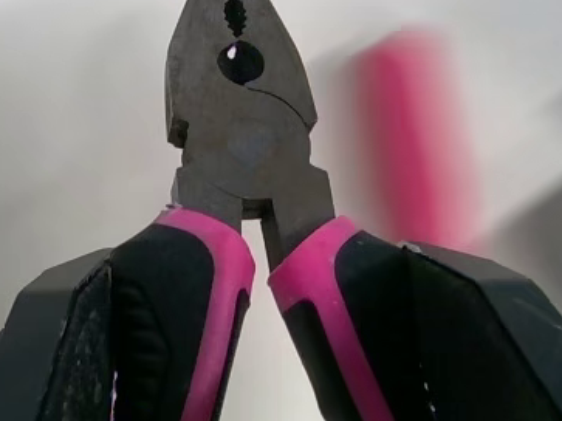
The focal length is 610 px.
If I'm looking through this camera, how far away is the pliers at [242, 104]? (in millimetres)
If it isn't there, say absent.

114 millimeters

Give an estimate of the distance between point [313, 293] and point [325, 222]. (in millimetres)

16 millimeters

Is point [409, 274] in excess of 160 millimeters from the lens? Write 1 for yes and 0 for no.

0

